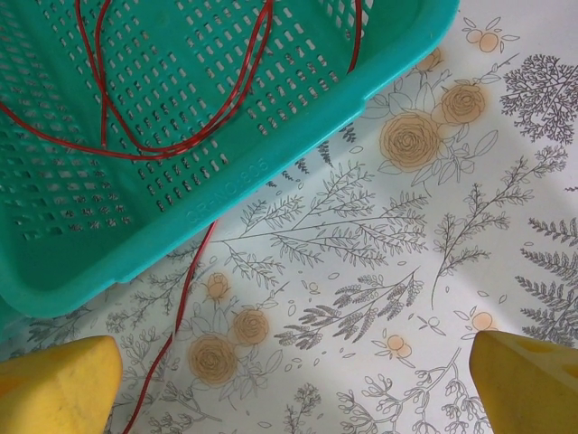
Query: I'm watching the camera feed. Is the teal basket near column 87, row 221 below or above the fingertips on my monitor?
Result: above
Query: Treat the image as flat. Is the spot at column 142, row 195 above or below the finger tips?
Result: above
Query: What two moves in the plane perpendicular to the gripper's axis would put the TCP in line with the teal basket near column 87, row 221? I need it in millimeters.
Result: 136 mm to the left; 29 mm down
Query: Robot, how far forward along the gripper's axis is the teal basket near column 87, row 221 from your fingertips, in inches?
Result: 5.6 in
